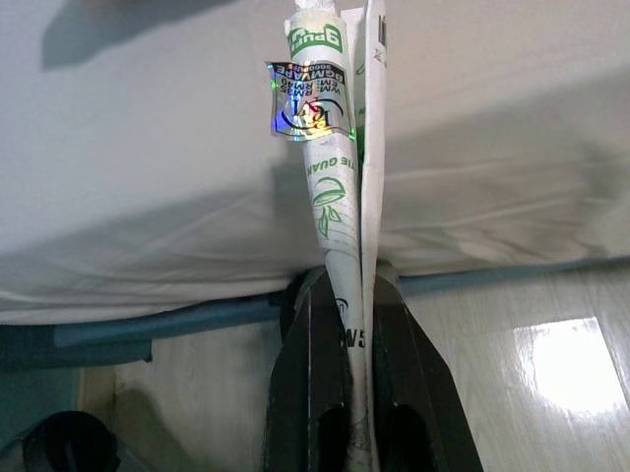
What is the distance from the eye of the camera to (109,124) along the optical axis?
0.781 ft

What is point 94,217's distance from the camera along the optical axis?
0.23m

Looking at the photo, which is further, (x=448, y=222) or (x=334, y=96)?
(x=448, y=222)

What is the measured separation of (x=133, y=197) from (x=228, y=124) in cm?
7.1

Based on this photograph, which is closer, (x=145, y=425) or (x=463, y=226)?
(x=463, y=226)

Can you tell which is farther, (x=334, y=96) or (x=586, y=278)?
(x=586, y=278)

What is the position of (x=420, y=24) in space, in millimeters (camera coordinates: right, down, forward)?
(47, -92, 176)

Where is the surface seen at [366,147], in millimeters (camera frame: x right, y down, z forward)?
(12, -19, 92)

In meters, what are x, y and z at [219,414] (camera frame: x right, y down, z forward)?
(-0.176, 0.334, 0.724)

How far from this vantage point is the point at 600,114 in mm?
172

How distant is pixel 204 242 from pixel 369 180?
6.99 inches

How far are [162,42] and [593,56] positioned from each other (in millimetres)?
219

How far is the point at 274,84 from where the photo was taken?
100 mm

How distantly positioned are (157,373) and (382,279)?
826 millimetres

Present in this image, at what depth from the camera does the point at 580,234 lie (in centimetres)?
26.8

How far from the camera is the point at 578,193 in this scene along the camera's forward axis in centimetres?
22.4

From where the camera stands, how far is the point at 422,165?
200 mm

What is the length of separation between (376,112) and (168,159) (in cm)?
15.6

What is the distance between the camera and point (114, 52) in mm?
250

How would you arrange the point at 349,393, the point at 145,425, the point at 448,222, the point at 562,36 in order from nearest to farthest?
1. the point at 349,393
2. the point at 562,36
3. the point at 448,222
4. the point at 145,425

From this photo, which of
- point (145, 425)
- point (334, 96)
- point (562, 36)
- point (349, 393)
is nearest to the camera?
point (349, 393)

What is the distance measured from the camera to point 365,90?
0.328 ft

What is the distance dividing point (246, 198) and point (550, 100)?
150 mm
